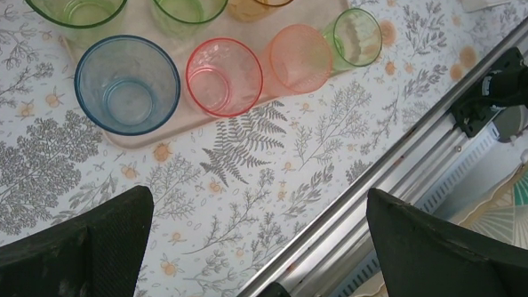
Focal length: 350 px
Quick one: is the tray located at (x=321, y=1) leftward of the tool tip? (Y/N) N.
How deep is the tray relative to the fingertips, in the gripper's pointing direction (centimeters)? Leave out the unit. 41.1
